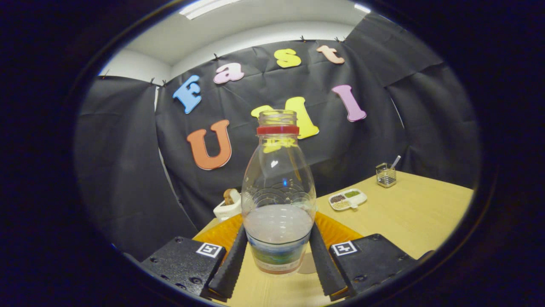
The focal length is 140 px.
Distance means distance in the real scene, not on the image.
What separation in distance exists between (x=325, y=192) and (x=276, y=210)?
73.0 centimetres

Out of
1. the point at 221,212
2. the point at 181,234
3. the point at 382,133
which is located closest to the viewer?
the point at 221,212

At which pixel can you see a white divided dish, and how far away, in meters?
[348,199], 0.514 meters

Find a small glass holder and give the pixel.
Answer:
(385, 175)

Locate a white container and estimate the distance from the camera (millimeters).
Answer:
(227, 207), 492 millimeters

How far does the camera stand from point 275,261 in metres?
0.099

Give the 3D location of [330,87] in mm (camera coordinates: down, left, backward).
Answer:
(-548, -359, -771)

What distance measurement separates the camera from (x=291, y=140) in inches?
3.89

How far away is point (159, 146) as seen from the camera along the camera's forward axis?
2.379 ft

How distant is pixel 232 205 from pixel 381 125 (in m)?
1.052

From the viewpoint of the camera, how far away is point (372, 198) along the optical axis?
44.6 centimetres

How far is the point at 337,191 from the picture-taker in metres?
0.660

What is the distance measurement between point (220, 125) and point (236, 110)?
14.3 cm

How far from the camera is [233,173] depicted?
75.9cm

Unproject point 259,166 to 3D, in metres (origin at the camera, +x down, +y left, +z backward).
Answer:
(0.006, 0.012, -0.097)

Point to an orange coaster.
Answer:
(308, 265)

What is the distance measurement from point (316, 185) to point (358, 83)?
905mm

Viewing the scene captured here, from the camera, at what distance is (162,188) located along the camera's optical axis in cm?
64.1

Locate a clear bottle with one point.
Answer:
(277, 200)

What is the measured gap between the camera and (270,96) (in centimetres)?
78.9

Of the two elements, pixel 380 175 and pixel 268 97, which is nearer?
pixel 380 175

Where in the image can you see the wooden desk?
(417,213)
